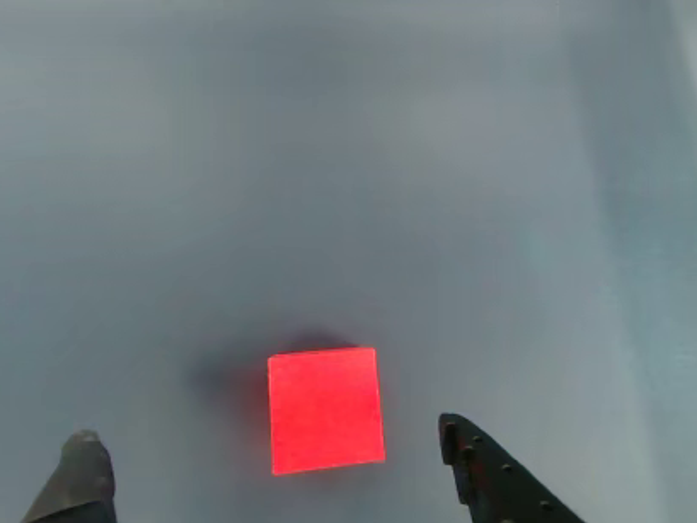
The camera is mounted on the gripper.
Question: Nearer to camera: the point at (236, 390), or the point at (217, 5)?
Answer: point at (236, 390)

Question: Say the depth of the grey-blue mat seen at (391, 108). Measure in m. Round it. Number only.
Answer: 0.19

Question: Find the depth of the point at (517, 263). Measure in m. Round it. Number only.
Answer: 0.18

Question: What's the distance from my viewpoint to the point at (0, 34) (m)? Round it. Number only.
Answer: 0.17

Question: Kindly provide the distance between the grey-blue mat seen at (391, 108) and the point at (253, 382). Measure in m. Round it. Number only.
Answer: 0.13

